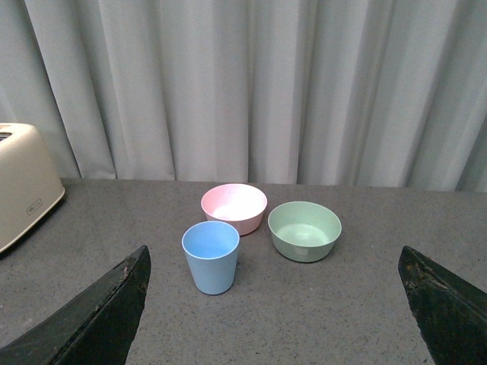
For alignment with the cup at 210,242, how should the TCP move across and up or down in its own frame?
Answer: Left 0.059 m, down 0.230 m.
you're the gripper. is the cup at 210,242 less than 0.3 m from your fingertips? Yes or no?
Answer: No.
